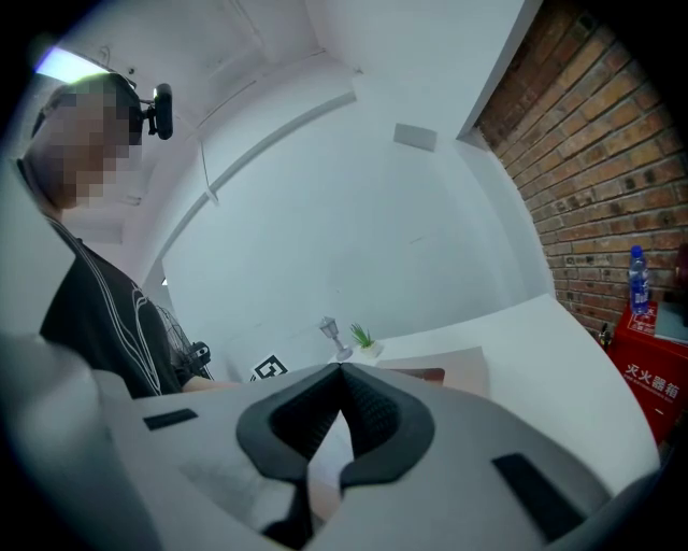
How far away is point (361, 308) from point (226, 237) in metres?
1.00

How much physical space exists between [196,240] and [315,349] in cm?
123.9

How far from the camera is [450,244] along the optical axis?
715 millimetres

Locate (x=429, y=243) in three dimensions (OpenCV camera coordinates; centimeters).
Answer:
(41.7, -16.2, 73.7)

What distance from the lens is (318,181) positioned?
0.82m

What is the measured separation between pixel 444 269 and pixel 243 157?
1.43 metres

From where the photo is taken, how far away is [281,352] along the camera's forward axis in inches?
36.01

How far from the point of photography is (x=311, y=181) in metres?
0.83

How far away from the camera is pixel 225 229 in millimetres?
949

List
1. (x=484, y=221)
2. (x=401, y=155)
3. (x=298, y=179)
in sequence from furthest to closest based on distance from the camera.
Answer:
(x=298, y=179) → (x=401, y=155) → (x=484, y=221)

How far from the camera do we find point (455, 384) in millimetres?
191

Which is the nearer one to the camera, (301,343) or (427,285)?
(427,285)

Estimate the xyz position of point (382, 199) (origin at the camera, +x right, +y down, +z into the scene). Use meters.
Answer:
(0.191, -0.391, 0.769)

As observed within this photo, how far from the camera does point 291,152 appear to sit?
842mm

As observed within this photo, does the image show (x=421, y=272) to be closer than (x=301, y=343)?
Yes

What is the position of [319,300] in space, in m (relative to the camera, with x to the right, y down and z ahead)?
(-0.131, 0.128, 0.851)

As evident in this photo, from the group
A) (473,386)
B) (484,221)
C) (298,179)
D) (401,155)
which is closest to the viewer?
(473,386)

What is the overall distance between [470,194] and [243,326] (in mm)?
1517

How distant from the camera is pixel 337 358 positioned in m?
0.64

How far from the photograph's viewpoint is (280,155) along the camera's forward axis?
0.86 metres

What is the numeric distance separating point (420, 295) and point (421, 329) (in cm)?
17.8

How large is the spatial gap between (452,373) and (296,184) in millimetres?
1040

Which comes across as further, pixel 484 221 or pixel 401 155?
pixel 401 155
